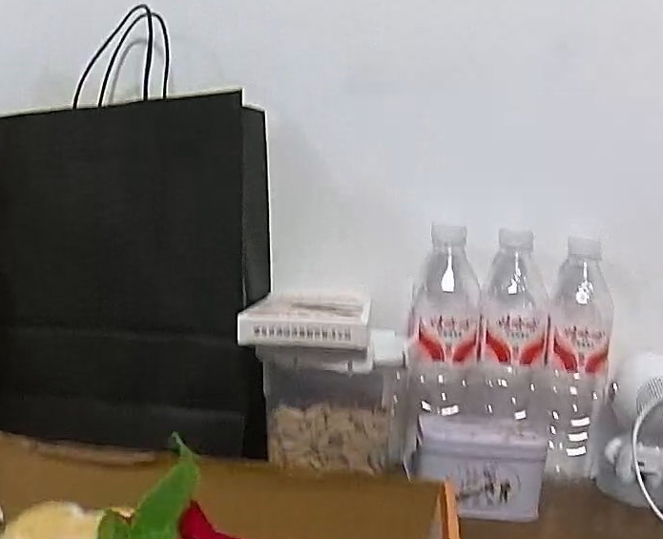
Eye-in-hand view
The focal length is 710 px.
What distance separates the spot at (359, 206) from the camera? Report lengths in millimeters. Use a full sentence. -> The camera sees the spot at (359, 206) at a depth of 673 millimeters.
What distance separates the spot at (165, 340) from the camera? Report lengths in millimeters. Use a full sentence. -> The camera sees the spot at (165, 340) at a depth of 574 millimeters.
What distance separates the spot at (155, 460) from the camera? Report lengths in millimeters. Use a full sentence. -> The camera sees the spot at (155, 460) at a depth of 424 millimeters.
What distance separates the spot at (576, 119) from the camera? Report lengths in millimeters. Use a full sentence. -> The camera sees the spot at (576, 119) at a depth of 649 millimeters.
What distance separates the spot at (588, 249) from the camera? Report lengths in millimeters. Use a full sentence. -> The camera sees the spot at (588, 249) at a depth of 621 millimeters.
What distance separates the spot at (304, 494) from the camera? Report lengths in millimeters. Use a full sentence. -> The camera sees the spot at (304, 494) at a depth of 411 millimeters.
